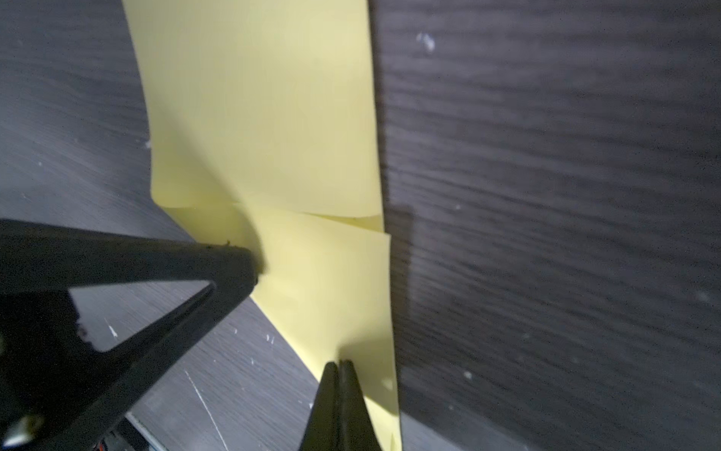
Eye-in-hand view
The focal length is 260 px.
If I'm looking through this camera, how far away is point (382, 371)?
88 mm
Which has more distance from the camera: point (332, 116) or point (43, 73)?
point (43, 73)
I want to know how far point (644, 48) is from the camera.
47 mm
